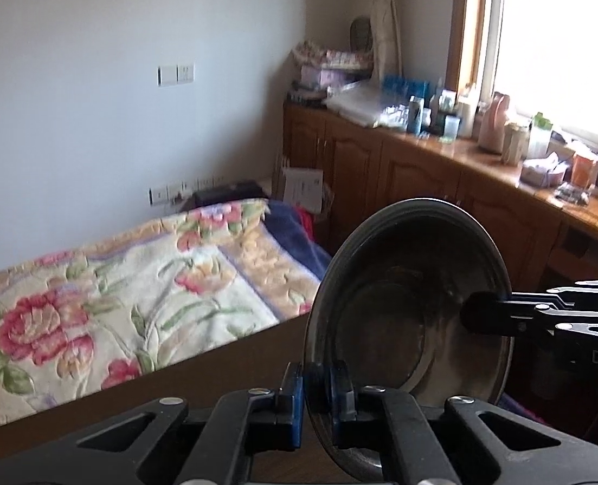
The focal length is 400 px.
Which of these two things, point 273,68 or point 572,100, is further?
point 273,68

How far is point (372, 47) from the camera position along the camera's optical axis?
183.6cm

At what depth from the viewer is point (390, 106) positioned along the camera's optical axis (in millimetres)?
1570

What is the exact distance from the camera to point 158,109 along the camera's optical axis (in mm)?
1716

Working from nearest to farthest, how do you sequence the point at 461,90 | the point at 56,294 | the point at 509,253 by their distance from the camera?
1. the point at 56,294
2. the point at 509,253
3. the point at 461,90

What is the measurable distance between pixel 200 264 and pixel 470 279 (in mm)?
936

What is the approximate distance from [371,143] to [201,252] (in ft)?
2.682

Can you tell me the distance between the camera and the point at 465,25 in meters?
1.399

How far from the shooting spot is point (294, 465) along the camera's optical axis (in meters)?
0.236

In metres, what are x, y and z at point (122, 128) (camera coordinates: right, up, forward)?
(-0.804, 0.530, 1.667)

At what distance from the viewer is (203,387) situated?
0.289 meters

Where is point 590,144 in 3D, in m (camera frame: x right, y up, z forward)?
(1.077, 0.397, 1.189)

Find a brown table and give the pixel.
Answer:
(99,412)

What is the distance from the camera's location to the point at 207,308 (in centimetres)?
90.8

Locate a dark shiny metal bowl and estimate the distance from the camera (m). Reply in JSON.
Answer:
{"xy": [398, 303], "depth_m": 0.205}

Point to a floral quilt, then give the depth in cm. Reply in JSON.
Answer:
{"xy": [72, 309], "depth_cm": 87.6}

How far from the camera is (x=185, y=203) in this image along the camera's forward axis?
199.0 cm

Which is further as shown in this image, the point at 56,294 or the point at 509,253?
the point at 509,253

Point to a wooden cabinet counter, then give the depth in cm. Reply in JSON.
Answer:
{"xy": [506, 173], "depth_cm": 113.5}

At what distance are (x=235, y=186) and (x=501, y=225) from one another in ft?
4.342

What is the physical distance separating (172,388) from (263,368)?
75mm
